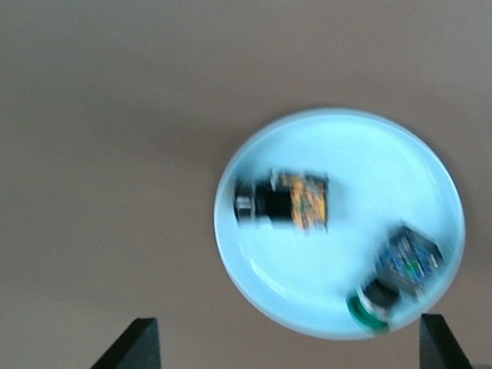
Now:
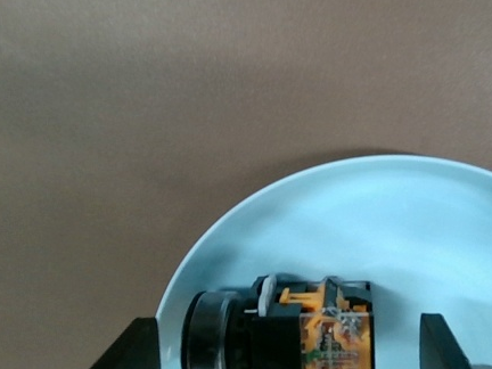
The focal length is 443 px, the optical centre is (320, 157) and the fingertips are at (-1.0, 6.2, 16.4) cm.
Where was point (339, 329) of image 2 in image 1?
[311, 198]
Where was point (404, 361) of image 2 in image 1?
[344, 215]
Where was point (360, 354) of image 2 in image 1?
[320, 210]
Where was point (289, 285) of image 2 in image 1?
[286, 174]
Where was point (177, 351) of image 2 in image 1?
[229, 208]
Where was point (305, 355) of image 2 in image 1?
[294, 209]
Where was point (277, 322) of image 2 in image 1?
[281, 193]
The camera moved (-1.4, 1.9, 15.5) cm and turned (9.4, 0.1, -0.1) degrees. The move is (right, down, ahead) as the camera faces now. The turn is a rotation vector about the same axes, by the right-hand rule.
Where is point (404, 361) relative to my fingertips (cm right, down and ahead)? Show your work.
In image 1: (344, 215)
Lens distortion: small
With the camera's turn undone = (344, 215) rotated by (-9.4, -0.1, 0.1) degrees = (344, 291)
Parallax in y = 291 − 361 = -70 px
Pixels from centre = 291 − 157 = 134 px
Depth = (focal length × move down − pixels from centre × move ahead) ÷ parallax = (443 × 1.9 − 134 × 15.5) ÷ (-70) = (841.7 − 2077) ÷ (-70) = -1235.3 ÷ (-70) = 17.6 cm
Right of the camera = (x − centre x) × depth ÷ focal length = (404 − 320) × 17.6 ÷ 443 = 3.3 cm
Down from the camera = (y − centre y) × depth ÷ focal length = (361 − 157) × 17.6 ÷ 443 = 8.1 cm
From the fingertips = (right, down, depth) − fingertips = (3.3, 8.1, 17.6) − (-1.0, 6.2, 16.4) = (4.3, 1.9, 1.2) cm
Would closing now pinch that exact spot? no
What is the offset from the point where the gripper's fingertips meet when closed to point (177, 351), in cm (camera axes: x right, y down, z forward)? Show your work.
In image 1: (229, 208)
Lens distortion: small
With the camera's turn undone = (229, 208) rotated by (-9.4, -0.1, 0.1) degrees = (225, 284)
Parallax in y = 284 − 351 = -67 px
Pixels from centre = 284 − 157 = 127 px
Depth = (focal length × move down − pixels from centre × move ahead) ÷ parallax = (443 × 1.9 − 127 × 15.5) ÷ (-67) = (841.7 − 1968.5) ÷ (-67) = -1126.8 ÷ (-67) = 16.8 cm
Right of the camera = (x − centre x) × depth ÷ focal length = (177 − 320) × 16.8 ÷ 443 = -5.4 cm
Down from the camera = (y − centre y) × depth ÷ focal length = (351 − 157) × 16.8 ÷ 443 = 7.4 cm
From the fingertips = (right, down, depth) − fingertips = (-5.4, 7.4, 16.8) − (-1.0, 6.2, 16.4) = (-4.4, 1.2, 0.4) cm
Would closing now pinch that exact spot? maybe
